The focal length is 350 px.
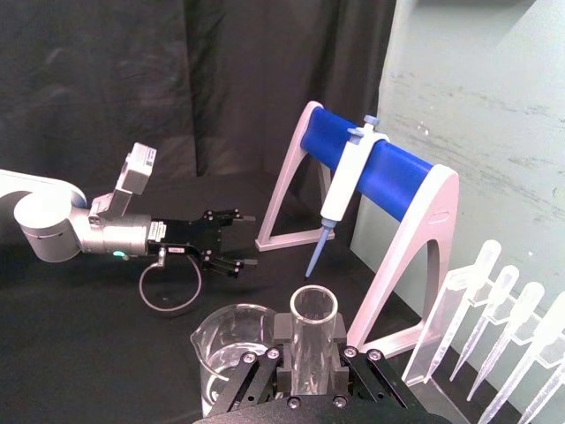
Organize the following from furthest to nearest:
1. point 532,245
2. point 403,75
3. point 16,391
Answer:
point 403,75 → point 532,245 → point 16,391

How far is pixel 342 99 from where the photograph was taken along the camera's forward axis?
0.82 m

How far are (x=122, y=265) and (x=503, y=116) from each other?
751 mm

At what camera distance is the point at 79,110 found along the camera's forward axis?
731 millimetres

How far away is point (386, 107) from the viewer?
937mm

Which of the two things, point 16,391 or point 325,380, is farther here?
point 16,391

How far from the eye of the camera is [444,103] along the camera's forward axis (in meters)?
0.77

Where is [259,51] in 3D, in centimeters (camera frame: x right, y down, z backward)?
(-5.1, -37.6, -80.8)

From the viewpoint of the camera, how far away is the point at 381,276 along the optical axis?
390 millimetres

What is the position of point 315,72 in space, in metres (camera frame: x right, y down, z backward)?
(0.080, -0.331, -0.820)

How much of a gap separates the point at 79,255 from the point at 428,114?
79.2 centimetres

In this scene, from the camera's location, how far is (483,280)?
0.33 metres

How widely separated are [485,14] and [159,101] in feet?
2.26

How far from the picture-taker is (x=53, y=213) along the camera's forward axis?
417 mm

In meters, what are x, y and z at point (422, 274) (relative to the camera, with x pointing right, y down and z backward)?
(0.377, 0.165, -0.931)

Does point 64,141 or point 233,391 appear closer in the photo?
point 233,391

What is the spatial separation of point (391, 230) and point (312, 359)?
0.90 m

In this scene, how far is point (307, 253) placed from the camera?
2.199 feet

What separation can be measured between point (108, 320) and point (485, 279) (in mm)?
472

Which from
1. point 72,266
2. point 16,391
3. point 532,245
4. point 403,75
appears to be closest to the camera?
point 16,391

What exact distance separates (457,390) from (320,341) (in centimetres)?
40.3

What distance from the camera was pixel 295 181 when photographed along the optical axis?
3.047 feet

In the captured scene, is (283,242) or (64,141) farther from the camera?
(64,141)
